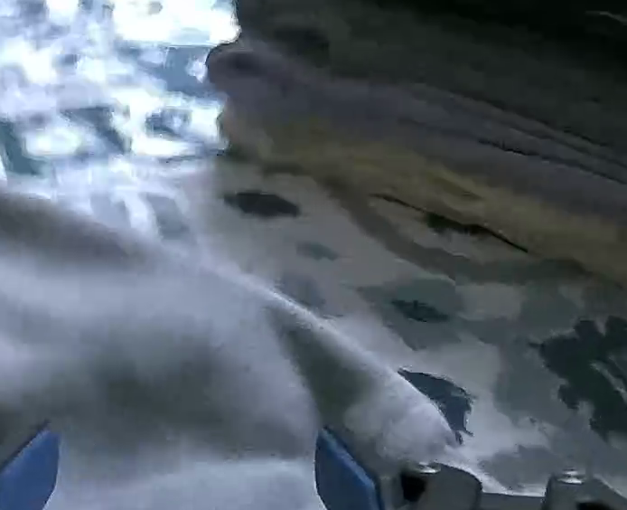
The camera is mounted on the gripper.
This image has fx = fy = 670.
(1) How far is pixel (400,216) from where the picture was taken? No need to be exact.
Solution: 301 millimetres
(2) From pixel (317,6), how far is pixel (442,120)? No need to be exact.
Solution: 79 millimetres
(3) Please tell me the depth of pixel (39,42) as seen from the camera. No need to be exact.
Solution: 418 millimetres
